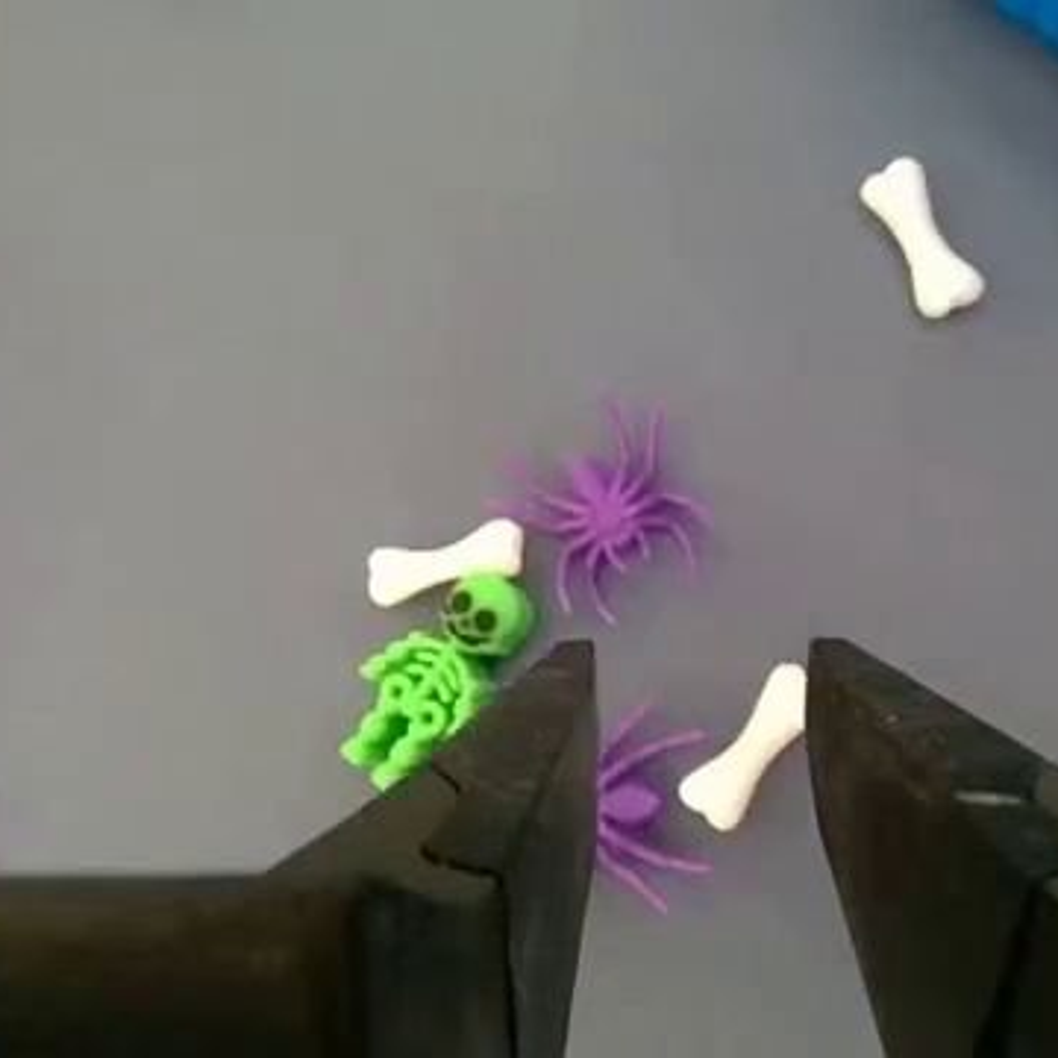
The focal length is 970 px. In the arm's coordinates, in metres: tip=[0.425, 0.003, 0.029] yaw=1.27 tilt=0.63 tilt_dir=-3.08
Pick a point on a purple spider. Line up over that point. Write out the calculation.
Purple spider: pixel (636, 800)
Going straight down, the gripper lands at: (748, 698)
Error right in the picture ≈ -0.016 m
Error up in the picture ≈ -0.015 m
Picture right, in the arm's axes = (cos(yaw), sin(yaw)) = (cos(1.27), sin(1.27)) = (0.296, 0.955)
Picture up, in the arm's axes = (-sin(yaw), cos(yaw)) = (-0.955, 0.296)
Move = error right × picture right + error up × picture up = -0.016 × (0.296, 0.955) + (-0.015) × (-0.955, 0.296) = (0.010, -0.020) m
Goal = tip + move = (0.425, 0.003) + (0.010, -0.020) = (0.435, -0.017) m
Distance to move = √(0.010² + (-0.020)²) = 0.022 m
Lined up before the move (within 0.02 m)? 0.022 ≥ 0.02, so no
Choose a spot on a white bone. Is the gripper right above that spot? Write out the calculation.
White bone: pixel (745, 747)
Going straight down, the gripper lands at: (748, 698)
Error right in the picture ≈ 0.000 m
Error up in the picture ≈ -0.007 m
Picture right, in the arm's axes = (cos(yaw), sin(yaw)) = (cos(1.27), sin(1.27)) = (0.296, 0.955)
Picture up, in the arm's axes = (-sin(yaw), cos(yaw)) = (-0.955, 0.296)
Move = error right × picture right + error up × picture up = 0.000 × (0.296, 0.955) + (-0.007) × (-0.955, 0.296) = (0.007, -0.002) m
Goal = tip + move = (0.425, 0.003) + (0.007, -0.002) = (0.432, 0.001) m
Distance to move = √(0.007² + (-0.002)²) = 0.007 m
Lined up (within 0.02 m)? 0.007 < 0.02, so yes
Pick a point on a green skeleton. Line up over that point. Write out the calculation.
Green skeleton: pixel (427, 683)
Going straight down, the gripper lands at: (748, 698)
Error right in the picture ≈ -0.045 m
Error up in the picture ≈ 0.002 m
Picture right, in the arm's axes = (cos(yaw), sin(yaw)) = (cos(1.27), sin(1.27)) = (0.296, 0.955)
Picture up, in the arm's axes = (-sin(yaw), cos(yaw)) = (-0.955, 0.296)
Move = error right × picture right + error up × picture up = -0.045 × (0.296, 0.955) + 0.002 × (-0.955, 0.296) = (-0.015, -0.042) m
Goal = tip + move = (0.425, 0.003) + (-0.015, -0.042) = (0.410, -0.039) m
Distance to move = √((-0.015)² + (-0.042)²) = 0.045 m
Lined up before the move (within 0.02 m)? 0.045 ≥ 0.02, so no
